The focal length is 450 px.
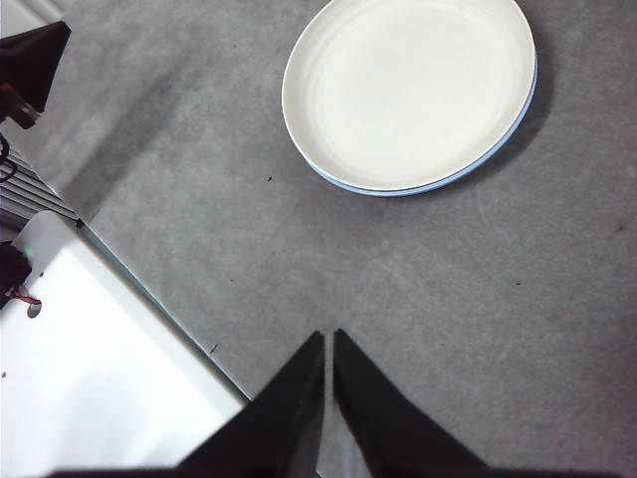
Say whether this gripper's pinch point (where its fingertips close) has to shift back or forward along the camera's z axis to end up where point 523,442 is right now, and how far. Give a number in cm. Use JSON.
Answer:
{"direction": "forward", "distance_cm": 15.2}

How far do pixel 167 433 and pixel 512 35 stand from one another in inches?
16.26

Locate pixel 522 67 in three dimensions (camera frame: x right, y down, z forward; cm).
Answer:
(14.5, -12.7, 33.6)

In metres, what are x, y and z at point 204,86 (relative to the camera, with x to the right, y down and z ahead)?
(-0.133, -0.165, 0.492)

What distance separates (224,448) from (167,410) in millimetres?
334

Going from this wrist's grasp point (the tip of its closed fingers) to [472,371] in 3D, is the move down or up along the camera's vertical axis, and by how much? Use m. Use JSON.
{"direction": "down", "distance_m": 0.060}

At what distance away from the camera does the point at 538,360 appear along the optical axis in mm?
287

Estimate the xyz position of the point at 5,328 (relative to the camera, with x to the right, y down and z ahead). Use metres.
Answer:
(-0.334, 0.094, 0.468)

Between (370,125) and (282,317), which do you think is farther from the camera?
(370,125)

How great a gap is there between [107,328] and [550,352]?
0.370 m

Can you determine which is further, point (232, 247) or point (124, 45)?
point (124, 45)

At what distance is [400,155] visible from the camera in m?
0.366

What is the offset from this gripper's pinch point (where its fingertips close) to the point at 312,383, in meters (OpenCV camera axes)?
(-0.004, 0.000, -0.031)

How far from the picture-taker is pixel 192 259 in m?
0.417

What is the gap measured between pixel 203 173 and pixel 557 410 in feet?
1.174

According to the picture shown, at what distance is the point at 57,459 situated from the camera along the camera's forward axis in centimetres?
38.8

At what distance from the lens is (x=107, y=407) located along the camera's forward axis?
38.8cm

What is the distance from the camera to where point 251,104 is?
0.458 metres

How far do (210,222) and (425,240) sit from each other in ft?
0.666

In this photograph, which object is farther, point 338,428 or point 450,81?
point 450,81

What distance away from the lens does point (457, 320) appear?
0.313 meters

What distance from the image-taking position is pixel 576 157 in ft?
1.052

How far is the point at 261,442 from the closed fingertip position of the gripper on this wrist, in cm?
5.3

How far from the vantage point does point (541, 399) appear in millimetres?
279

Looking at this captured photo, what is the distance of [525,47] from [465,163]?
98 mm

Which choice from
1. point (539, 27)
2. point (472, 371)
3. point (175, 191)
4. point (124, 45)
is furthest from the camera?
point (124, 45)

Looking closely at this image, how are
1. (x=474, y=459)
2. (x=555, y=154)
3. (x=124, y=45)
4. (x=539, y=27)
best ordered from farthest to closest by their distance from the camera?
(x=124, y=45) > (x=539, y=27) > (x=555, y=154) > (x=474, y=459)
